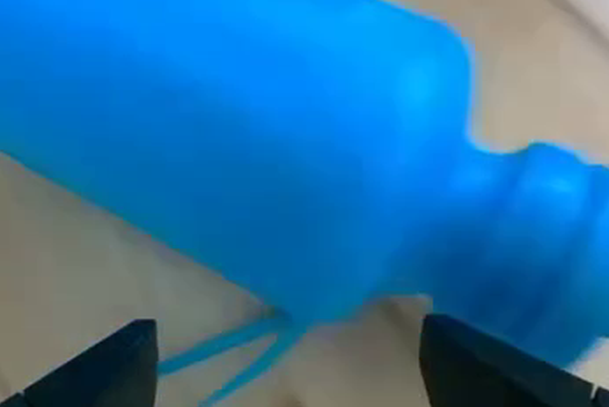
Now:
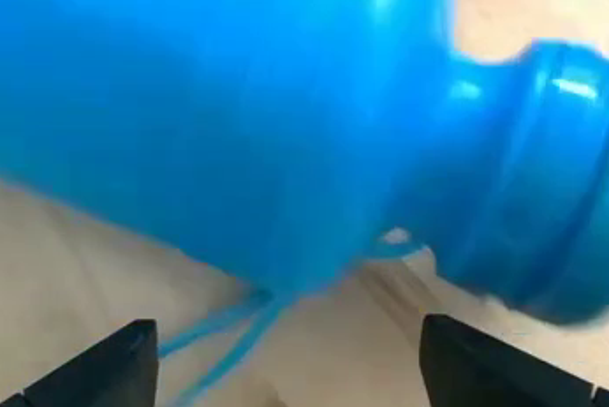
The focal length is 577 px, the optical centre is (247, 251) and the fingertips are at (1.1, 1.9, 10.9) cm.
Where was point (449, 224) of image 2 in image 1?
[450, 277]
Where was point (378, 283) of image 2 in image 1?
[391, 314]
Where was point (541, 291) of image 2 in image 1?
[521, 339]
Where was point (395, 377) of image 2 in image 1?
[402, 392]
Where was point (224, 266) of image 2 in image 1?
[253, 288]
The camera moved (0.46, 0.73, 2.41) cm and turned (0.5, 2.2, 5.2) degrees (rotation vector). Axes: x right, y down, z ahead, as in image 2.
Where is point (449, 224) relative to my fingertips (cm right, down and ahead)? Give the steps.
Same point in image 1: (450, 277)
Lens distortion: small
Corrected for the turn = (450, 277) rotated by (-0.5, -2.2, -5.2) degrees = (427, 264)
Parallax in y = 264 − 224 = 40 px
Pixels from centre = 264 − 251 = 13 px
Depth = (focal length × move down − pixels from centre × move ahead) ÷ parallax = (577 × 0.73 − 13 × 2.41) ÷ 40 = (421.21 − 31.33) ÷ 40 = 389.88 ÷ 40 = 9.7 cm
Right of the camera = (x − centre x) × depth ÷ focal length = (449 − 247) × 9.7 ÷ 577 = 3.4 cm
Down from the camera = (y − centre y) × depth ÷ focal length = (224 − 251) × 9.7 ÷ 577 = -0.5 cm
From the fingertips = (right, down, depth) − fingertips = (3.4, -0.5, 9.7) − (1.1, 1.9, 10.9) = (2.3, -2.4, -1.2) cm
Between the fingers? no
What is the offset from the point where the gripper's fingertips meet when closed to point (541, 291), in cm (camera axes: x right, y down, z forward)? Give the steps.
Same point in image 1: (521, 339)
Lens distortion: small
Corrected for the turn = (521, 339) rotated by (-0.5, -2.2, -5.2) degrees = (502, 319)
Parallax in x = 502 − 541 = -39 px
Pixels from centre = 502 − 247 = 255 px
Depth = (focal length × move right − pixels from centre × move ahead) ÷ parallax = (577 × 0.46 − 255 × 2.41) ÷ (-39) = (265.42 − 614.55) ÷ (-39) = -349.13 ÷ (-39) = 9.0 cm
Right of the camera = (x − centre x) × depth ÷ focal length = (541 − 247) × 9.0 ÷ 577 = 4.6 cm
Down from the camera = (y − centre y) × depth ÷ focal length = (291 − 251) × 9.0 ÷ 577 = 0.6 cm
From the fingertips = (right, down, depth) − fingertips = (4.6, 0.6, 9.0) − (1.1, 1.9, 10.9) = (3.5, -1.3, -1.9) cm
Between the fingers? no
